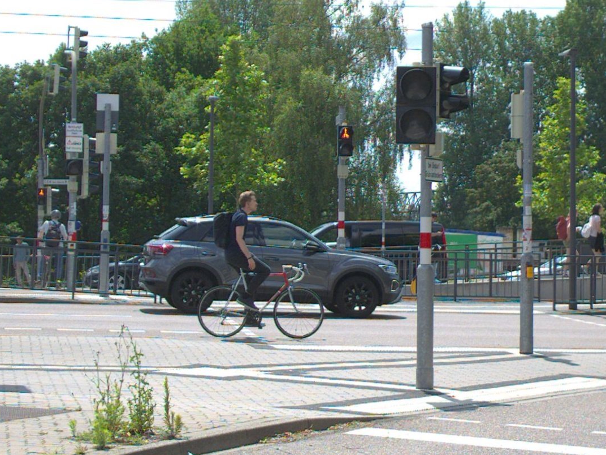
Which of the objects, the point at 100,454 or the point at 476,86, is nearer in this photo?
the point at 100,454

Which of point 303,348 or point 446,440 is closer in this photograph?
point 446,440

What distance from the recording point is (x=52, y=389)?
17.6 m

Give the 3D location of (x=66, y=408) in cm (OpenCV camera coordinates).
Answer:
(-186, 141, 1522)

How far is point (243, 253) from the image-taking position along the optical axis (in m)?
25.0

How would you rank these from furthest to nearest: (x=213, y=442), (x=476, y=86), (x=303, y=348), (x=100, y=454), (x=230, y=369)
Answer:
(x=303, y=348) > (x=230, y=369) > (x=476, y=86) > (x=213, y=442) > (x=100, y=454)

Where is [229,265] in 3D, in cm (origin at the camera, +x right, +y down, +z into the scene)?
(-95, 49, 2511)

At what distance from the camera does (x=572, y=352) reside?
81.2 feet

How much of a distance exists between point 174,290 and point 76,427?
1650 cm

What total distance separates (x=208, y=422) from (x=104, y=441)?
63.7 inches

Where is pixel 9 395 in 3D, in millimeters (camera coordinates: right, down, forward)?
(-2539, 1446, 16780)

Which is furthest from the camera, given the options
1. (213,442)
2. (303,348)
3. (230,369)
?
(303,348)

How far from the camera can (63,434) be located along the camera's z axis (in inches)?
518

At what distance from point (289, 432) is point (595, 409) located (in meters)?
4.41

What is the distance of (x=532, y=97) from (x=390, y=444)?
10348 mm

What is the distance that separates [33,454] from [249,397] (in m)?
5.75

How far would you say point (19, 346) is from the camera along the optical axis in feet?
74.0

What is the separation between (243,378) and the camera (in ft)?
64.5

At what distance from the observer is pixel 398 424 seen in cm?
1564

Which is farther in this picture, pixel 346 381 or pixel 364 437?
pixel 346 381

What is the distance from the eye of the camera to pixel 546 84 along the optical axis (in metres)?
23.5

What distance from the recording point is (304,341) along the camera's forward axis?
25287 millimetres

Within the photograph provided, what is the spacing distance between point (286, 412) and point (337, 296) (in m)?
14.5
